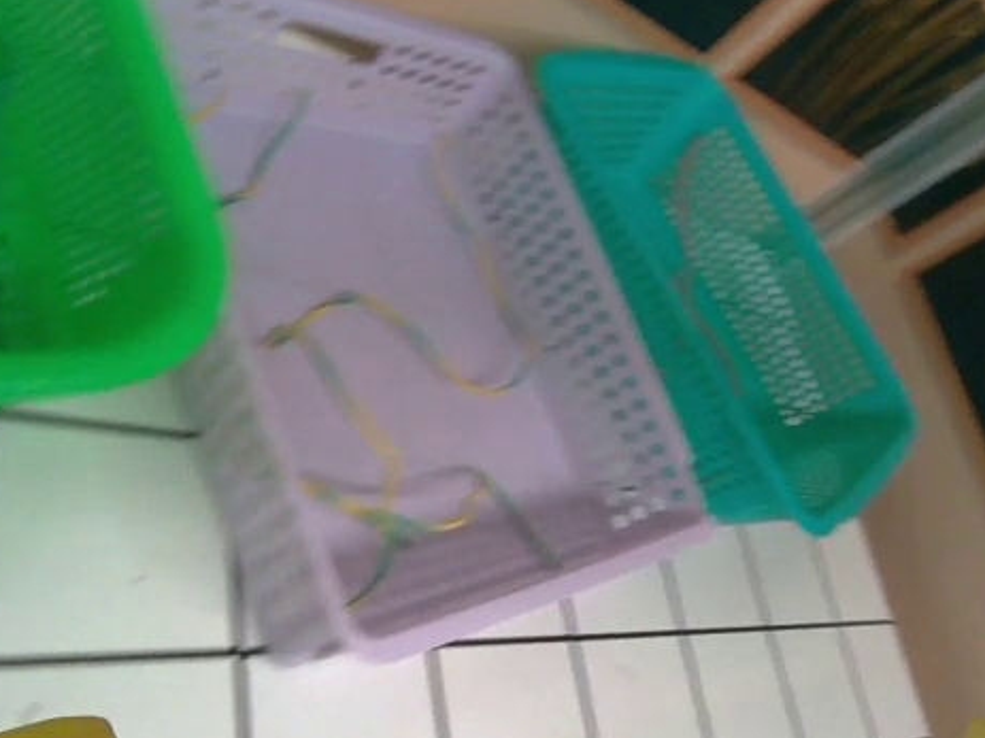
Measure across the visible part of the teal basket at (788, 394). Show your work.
Physical size ≈ 36.0 cm
Edges: (644, 55), (837, 523)
Size in pixels = √((837 - 644)² + (523 - 55)²) = 506 px
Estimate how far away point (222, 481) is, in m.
0.38
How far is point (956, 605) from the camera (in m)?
0.76
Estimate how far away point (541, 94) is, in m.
0.55
